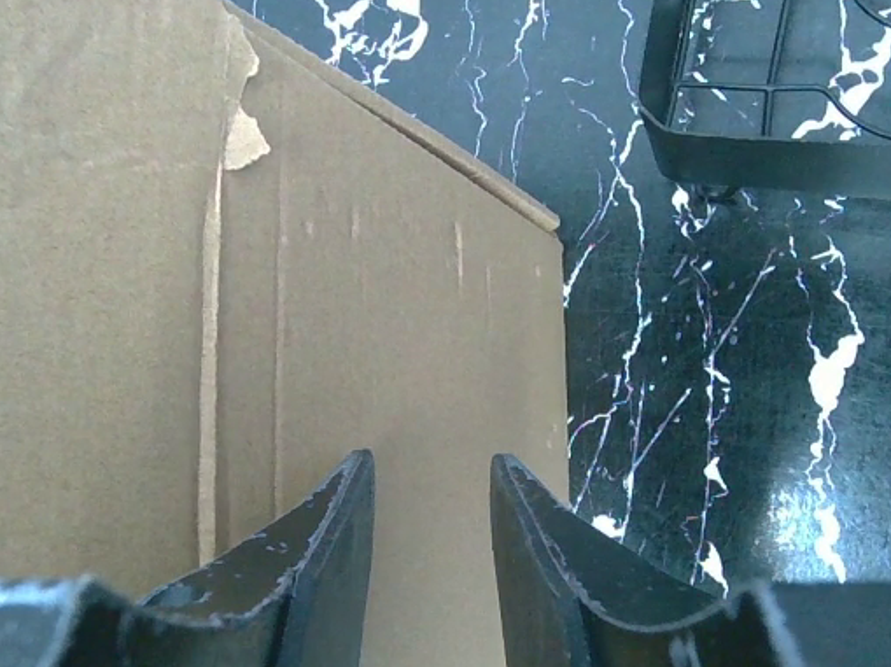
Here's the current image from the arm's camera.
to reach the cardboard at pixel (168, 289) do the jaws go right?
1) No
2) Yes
1
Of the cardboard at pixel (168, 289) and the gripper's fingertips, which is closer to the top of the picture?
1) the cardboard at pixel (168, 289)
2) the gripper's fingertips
1
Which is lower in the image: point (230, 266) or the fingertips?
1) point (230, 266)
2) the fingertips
2
